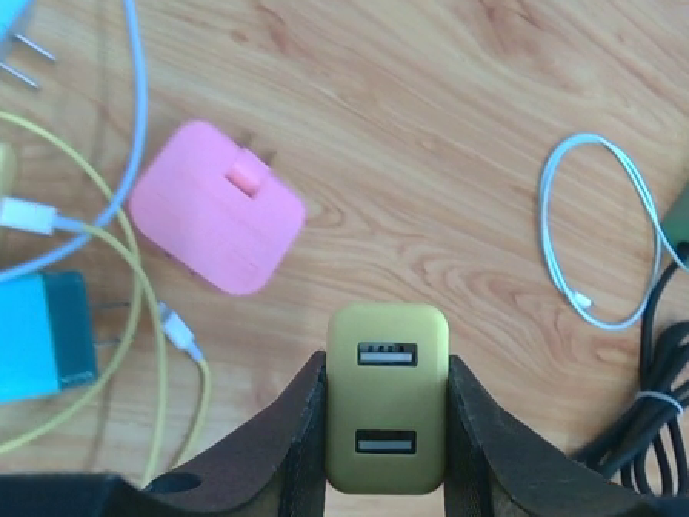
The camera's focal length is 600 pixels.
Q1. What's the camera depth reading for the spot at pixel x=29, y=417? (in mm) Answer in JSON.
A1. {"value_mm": 221}

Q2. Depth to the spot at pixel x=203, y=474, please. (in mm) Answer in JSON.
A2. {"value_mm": 76}

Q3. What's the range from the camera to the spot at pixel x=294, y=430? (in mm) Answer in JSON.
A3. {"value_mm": 92}

